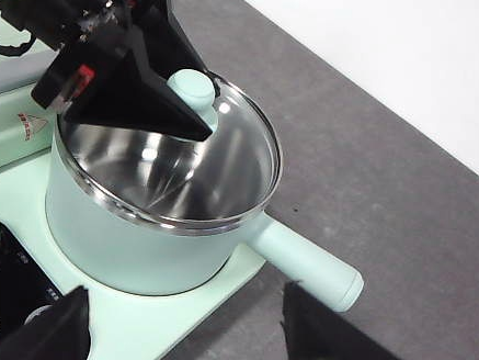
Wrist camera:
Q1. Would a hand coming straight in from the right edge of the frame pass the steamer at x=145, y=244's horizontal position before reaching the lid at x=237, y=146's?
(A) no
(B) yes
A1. A

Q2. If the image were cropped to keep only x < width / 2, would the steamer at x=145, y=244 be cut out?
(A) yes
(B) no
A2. B

